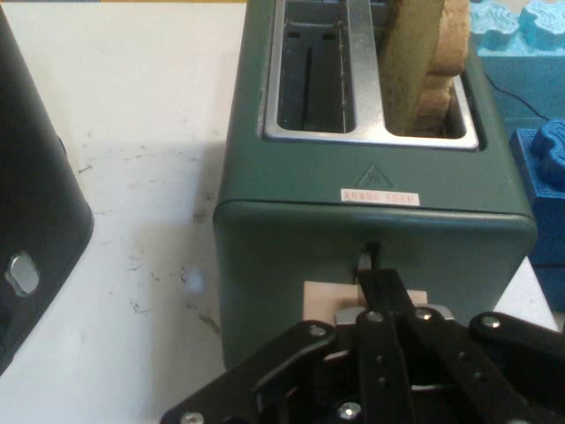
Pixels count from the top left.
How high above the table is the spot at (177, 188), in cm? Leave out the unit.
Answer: 0.0
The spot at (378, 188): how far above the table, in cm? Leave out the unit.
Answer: 15.9
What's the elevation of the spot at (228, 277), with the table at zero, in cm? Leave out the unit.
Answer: 11.2
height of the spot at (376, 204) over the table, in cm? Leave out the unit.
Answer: 15.8
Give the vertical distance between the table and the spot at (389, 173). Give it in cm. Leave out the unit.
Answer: 15.9
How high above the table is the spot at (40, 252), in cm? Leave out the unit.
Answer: 4.0
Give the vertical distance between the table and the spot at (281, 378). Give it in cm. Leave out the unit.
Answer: 19.0
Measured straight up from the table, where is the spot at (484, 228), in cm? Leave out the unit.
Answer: 15.3
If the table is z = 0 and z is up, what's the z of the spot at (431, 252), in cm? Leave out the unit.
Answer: 14.0
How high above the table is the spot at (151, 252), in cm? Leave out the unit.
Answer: 0.0
